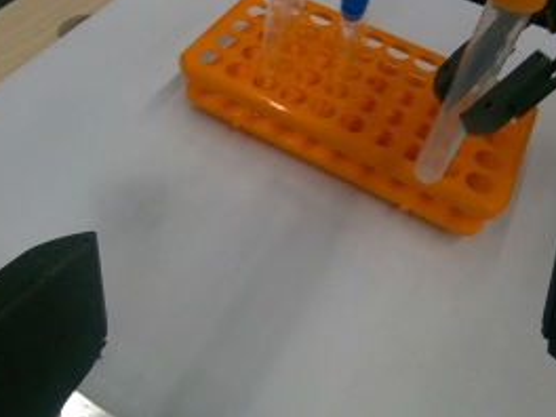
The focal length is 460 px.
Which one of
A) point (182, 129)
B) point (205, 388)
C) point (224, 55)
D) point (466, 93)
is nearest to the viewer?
point (466, 93)

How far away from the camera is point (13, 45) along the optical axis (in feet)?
1.36

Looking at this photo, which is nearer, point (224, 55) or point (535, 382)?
point (535, 382)

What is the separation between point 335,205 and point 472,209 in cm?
9.1

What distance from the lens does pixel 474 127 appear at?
7.82 inches

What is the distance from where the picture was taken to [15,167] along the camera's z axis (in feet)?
1.05

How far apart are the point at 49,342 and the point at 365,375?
0.23m

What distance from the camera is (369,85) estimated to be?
33.7cm

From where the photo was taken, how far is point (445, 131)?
21.7 cm

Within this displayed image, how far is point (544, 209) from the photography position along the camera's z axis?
34.4 cm

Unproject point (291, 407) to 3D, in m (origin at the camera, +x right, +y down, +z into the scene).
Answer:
(0.008, 0.111, 0.251)

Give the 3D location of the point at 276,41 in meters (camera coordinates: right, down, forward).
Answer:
(-0.001, -0.107, 0.292)

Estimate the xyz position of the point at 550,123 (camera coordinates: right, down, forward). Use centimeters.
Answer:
(23.8, -7.4, 39.6)

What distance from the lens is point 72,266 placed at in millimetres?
75

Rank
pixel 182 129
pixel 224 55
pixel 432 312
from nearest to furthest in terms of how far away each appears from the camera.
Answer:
1. pixel 432 312
2. pixel 224 55
3. pixel 182 129

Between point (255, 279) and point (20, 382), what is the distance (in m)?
0.23

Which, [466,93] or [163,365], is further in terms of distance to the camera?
[163,365]

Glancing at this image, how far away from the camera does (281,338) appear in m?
0.27

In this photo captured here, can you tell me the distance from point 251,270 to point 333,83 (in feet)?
0.48

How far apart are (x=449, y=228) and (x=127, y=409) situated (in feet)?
0.75

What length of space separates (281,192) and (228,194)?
0.123 ft

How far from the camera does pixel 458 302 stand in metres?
0.30

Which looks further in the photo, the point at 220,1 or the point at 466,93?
the point at 220,1
